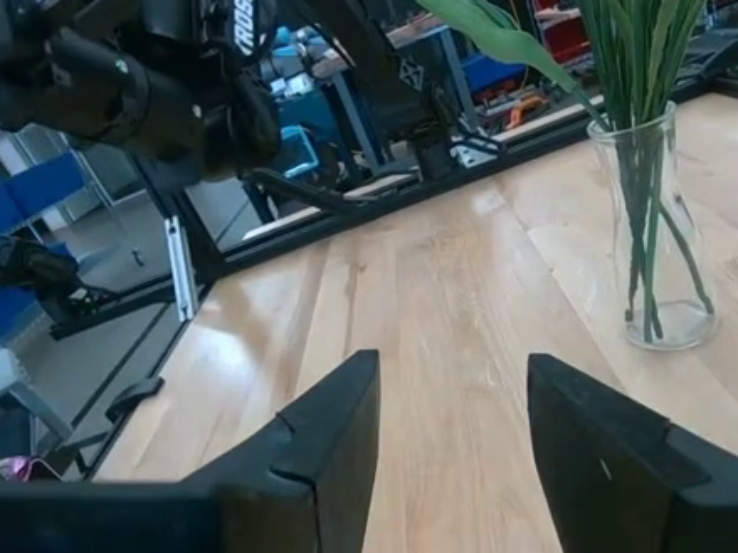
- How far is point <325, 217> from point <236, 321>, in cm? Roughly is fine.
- roughly 23cm
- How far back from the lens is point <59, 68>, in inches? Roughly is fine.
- roughly 11in
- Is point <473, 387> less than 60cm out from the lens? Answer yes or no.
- yes
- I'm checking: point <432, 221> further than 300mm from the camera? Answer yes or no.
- yes
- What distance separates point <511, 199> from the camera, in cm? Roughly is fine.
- roughly 63cm
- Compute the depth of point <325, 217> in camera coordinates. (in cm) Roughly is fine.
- roughly 80cm
